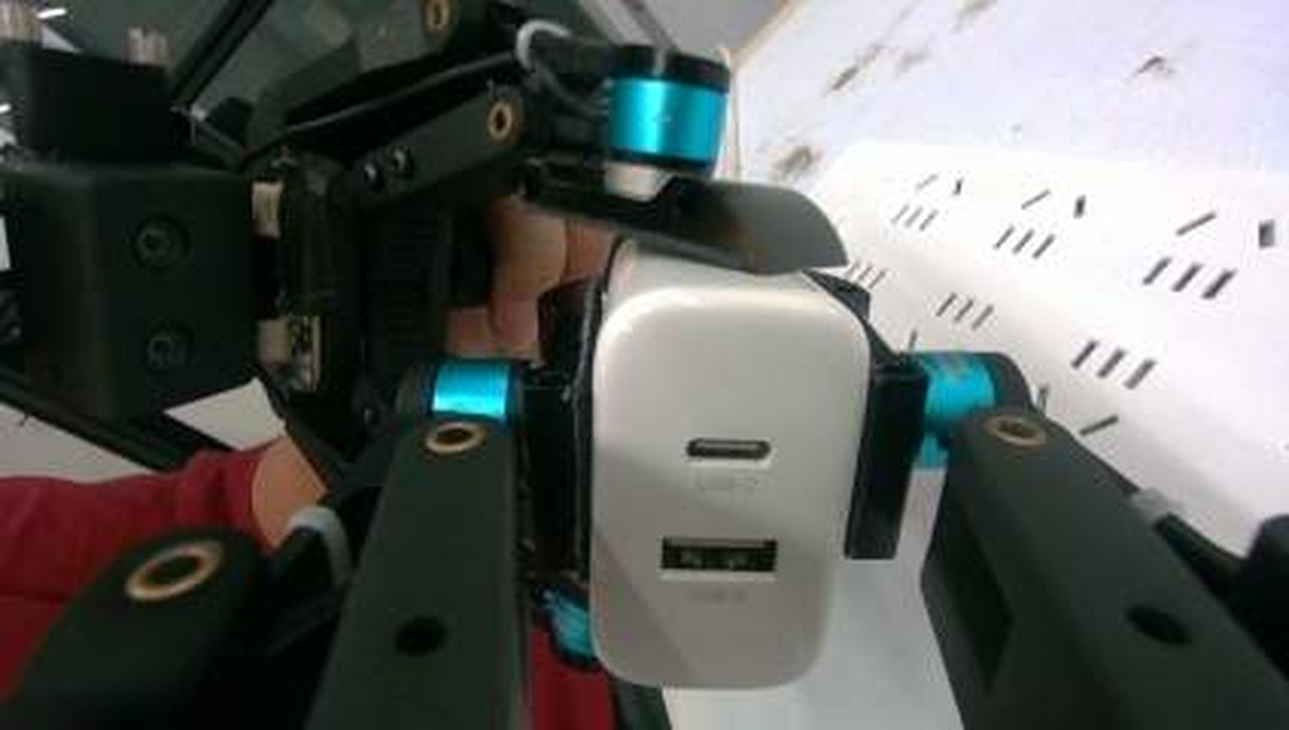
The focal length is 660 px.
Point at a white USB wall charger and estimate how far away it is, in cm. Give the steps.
Position in the image: (728, 488)
Edges: (682, 687), (747, 275)
Size in pixels = √((747 - 682)² + (687 - 275)²) = 417 px
True size ≈ 5.8 cm
Depth = focal length × true size / size in pixels = 660 × 5.8 / 417 = 9.2 cm
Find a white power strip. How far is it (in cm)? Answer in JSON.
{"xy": [1095, 287], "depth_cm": 15.9}
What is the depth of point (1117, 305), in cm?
15.3
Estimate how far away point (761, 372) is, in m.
0.081
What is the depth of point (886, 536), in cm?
9.3
